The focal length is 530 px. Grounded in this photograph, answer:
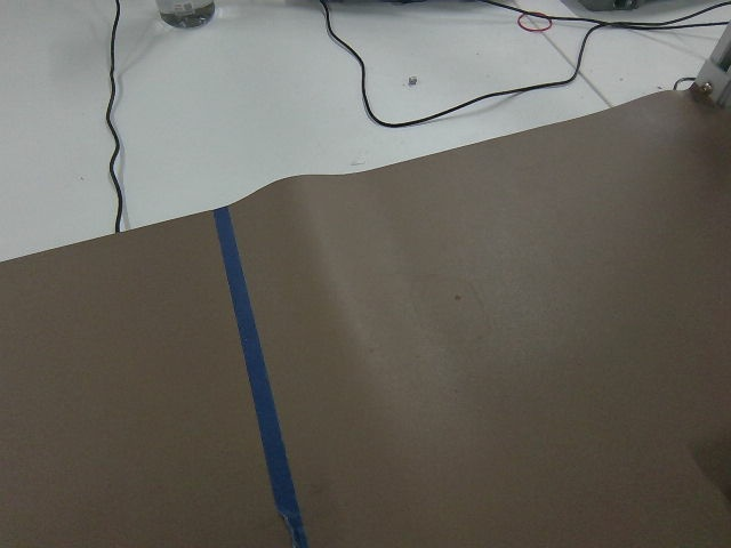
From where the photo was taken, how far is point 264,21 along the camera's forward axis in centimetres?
67.6

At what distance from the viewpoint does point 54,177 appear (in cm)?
52.5

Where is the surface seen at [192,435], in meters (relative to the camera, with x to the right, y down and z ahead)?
(-0.088, 0.080, 0.269)

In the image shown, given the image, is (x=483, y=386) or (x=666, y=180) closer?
(x=483, y=386)

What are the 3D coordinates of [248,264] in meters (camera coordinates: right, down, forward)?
(-0.072, -0.008, 0.327)

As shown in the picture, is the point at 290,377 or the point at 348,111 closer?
the point at 290,377

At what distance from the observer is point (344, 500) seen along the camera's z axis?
24.8cm

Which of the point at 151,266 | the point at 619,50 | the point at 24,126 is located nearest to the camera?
the point at 151,266

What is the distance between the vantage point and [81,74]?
0.620 m

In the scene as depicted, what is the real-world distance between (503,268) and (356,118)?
310 mm

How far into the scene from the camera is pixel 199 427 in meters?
0.271

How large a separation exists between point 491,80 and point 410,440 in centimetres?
46.8

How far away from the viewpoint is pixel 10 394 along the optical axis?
28.3cm

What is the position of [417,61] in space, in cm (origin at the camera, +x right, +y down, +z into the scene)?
(6.0, -25.3, 62.2)

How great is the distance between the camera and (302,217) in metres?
0.346

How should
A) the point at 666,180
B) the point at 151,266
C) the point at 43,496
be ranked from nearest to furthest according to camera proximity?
1. the point at 43,496
2. the point at 151,266
3. the point at 666,180

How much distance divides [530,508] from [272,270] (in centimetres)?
19.1

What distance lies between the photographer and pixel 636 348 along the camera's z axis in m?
0.288

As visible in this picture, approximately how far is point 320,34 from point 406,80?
139 mm

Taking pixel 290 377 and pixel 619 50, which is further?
pixel 619 50

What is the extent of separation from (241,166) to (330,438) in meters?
0.343

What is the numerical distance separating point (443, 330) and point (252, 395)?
110 mm

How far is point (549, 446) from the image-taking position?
0.260 meters
